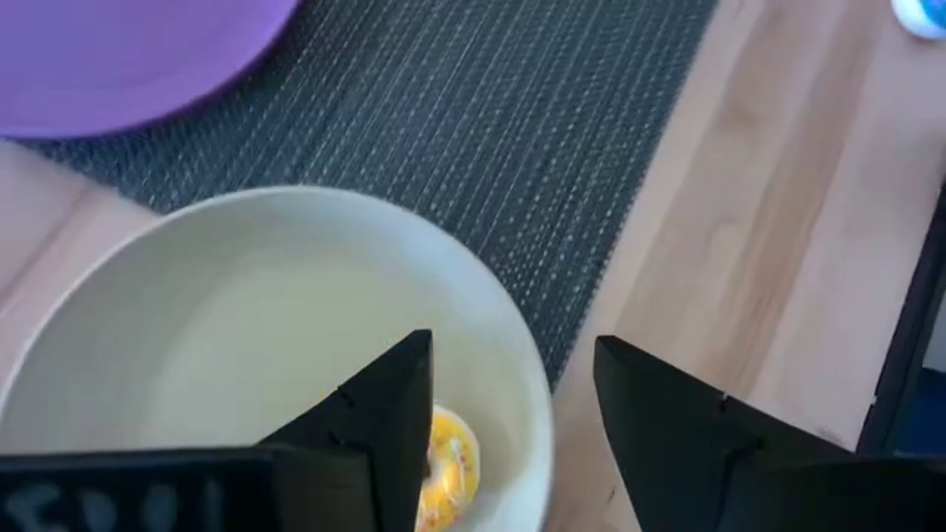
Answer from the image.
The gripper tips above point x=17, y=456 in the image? Yes.
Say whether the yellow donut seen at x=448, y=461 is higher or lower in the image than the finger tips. Lower.
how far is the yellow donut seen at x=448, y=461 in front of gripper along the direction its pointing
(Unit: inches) About 2.1 inches.
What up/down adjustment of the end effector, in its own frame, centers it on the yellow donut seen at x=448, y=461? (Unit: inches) 3.1 inches down.
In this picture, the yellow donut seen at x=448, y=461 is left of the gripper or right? Left.
